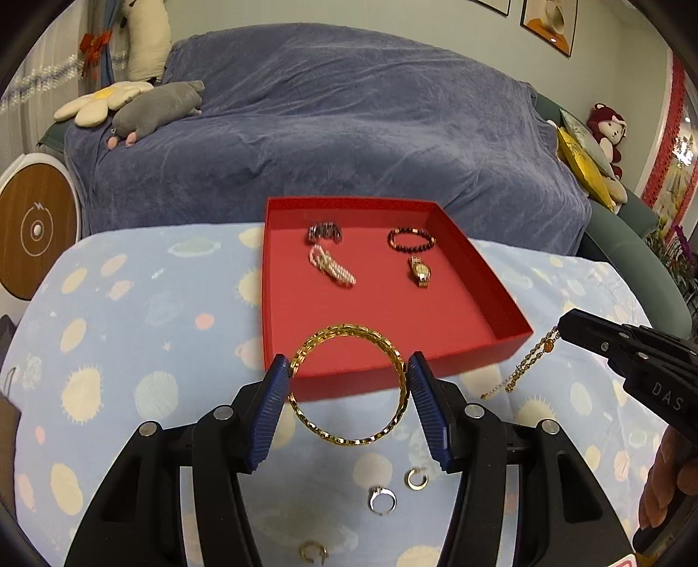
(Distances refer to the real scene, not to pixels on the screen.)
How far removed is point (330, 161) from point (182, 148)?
475mm

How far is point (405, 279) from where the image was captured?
317 mm

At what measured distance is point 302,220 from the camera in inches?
13.63

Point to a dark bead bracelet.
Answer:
(411, 240)

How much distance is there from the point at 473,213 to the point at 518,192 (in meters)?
0.22

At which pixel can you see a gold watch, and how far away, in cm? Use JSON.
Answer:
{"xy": [420, 273], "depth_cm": 30.6}

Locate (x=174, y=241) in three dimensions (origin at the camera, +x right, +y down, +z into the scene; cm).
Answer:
(-24.2, -7.1, 30.9)

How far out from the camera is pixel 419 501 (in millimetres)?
153

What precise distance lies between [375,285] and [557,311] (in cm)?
28.3

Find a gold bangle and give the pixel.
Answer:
[340, 331]

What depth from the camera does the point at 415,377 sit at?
0.11 m

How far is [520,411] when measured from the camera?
0.21m

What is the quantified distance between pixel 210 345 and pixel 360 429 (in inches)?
5.90

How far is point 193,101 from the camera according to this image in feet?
2.58

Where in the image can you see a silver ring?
(383,500)

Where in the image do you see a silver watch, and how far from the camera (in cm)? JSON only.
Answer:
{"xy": [324, 231], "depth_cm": 34.6}

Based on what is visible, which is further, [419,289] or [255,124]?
[255,124]

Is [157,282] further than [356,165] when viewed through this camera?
No

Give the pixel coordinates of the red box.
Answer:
(395, 373)

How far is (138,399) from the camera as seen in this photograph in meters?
0.17

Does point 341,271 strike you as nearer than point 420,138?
Yes

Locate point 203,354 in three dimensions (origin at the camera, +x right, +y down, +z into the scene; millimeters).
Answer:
(-131, 55, 212)
